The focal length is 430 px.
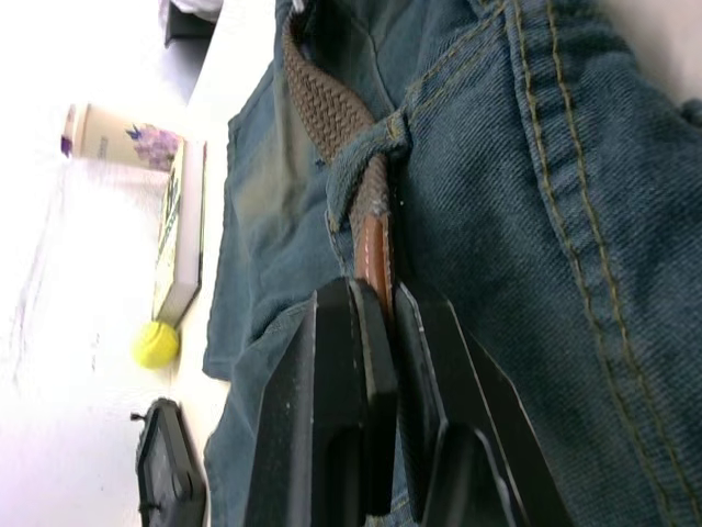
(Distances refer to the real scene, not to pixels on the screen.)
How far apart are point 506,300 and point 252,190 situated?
296 mm

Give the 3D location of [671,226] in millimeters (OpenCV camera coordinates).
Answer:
(57, -7, 74)

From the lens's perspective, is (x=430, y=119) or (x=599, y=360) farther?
(x=430, y=119)

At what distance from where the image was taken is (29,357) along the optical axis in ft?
1.779

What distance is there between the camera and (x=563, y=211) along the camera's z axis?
8.8cm

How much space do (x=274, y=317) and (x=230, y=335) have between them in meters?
0.117

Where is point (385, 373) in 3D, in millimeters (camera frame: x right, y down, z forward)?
(6, 16, 64)

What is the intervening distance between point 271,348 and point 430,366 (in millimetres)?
187

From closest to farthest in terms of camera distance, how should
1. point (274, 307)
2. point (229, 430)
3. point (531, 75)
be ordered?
point (531, 75) < point (274, 307) < point (229, 430)

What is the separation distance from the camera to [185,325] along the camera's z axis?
1.846ft

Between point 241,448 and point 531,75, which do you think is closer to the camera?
point 531,75

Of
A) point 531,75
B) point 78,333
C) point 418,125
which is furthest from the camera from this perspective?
point 78,333

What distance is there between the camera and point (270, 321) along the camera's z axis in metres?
0.255

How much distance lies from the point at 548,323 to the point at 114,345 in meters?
0.621

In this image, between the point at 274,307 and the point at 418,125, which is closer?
the point at 418,125

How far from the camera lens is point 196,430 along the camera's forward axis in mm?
435

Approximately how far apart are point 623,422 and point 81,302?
66.8 cm

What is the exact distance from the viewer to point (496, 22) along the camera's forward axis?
0.102m

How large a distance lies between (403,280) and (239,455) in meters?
0.259

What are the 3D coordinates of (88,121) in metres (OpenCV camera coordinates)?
(-0.371, -0.207, 0.616)

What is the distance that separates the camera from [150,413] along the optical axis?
0.502 metres

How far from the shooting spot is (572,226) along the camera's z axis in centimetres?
8.6

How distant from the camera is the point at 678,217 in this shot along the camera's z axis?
0.074m
